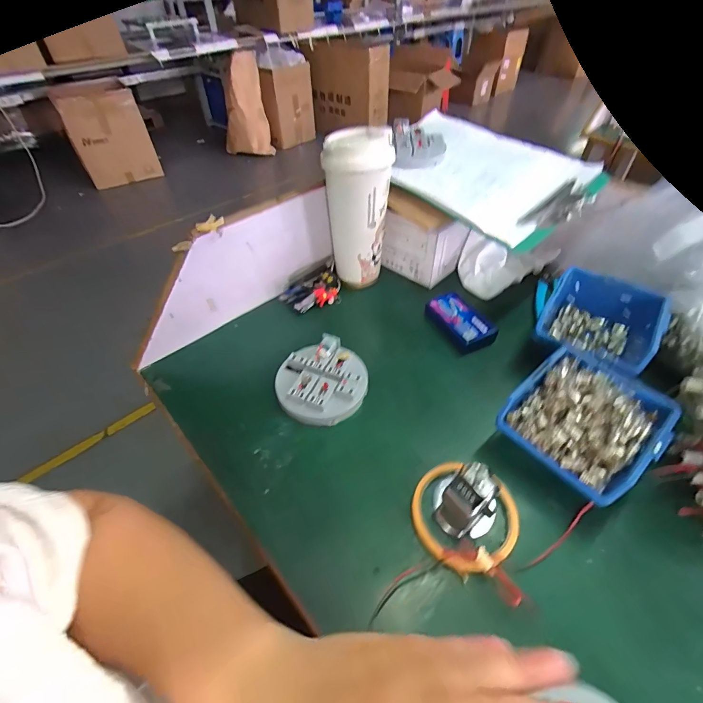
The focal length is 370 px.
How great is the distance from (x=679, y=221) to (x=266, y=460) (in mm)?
544

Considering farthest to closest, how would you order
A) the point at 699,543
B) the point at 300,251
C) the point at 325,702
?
the point at 300,251 → the point at 699,543 → the point at 325,702

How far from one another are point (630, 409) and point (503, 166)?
0.355 metres

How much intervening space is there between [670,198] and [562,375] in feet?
0.915

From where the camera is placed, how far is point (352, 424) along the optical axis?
0.413 meters

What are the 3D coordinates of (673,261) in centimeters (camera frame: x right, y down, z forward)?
(38.5, -10.8, 44.3)

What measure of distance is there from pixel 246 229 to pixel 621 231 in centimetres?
48.1

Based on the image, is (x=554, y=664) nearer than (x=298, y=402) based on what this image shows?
Yes

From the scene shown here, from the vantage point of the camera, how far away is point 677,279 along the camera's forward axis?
0.434 meters

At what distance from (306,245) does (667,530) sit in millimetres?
503

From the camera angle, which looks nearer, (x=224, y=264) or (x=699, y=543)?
(x=699, y=543)

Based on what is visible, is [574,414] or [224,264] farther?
[224,264]

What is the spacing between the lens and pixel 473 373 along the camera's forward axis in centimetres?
45.4

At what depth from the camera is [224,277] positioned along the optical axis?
47.8cm

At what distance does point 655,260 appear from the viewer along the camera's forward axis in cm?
45.8

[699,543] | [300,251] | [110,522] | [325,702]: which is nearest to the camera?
[325,702]

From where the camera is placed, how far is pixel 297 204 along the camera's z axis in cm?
47.9

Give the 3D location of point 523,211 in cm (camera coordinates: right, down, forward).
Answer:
(21.4, -17.4, 46.1)

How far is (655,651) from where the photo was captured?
27.1 centimetres

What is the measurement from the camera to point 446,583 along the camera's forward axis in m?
0.303

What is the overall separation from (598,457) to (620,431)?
33mm

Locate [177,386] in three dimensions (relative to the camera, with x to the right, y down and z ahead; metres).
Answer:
(-0.225, 0.045, 0.479)

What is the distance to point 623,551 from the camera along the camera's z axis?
31.4 centimetres
